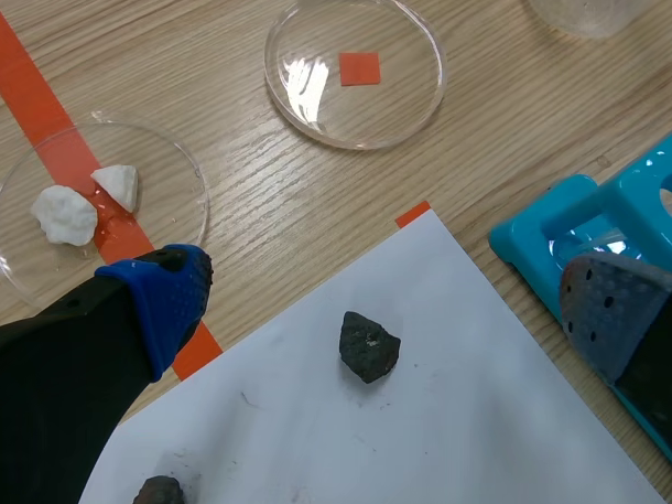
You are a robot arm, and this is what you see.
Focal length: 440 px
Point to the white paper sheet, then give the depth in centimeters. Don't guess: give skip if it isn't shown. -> (443, 430), 17.9cm
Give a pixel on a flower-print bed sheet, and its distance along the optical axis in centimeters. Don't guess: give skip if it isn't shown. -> skip
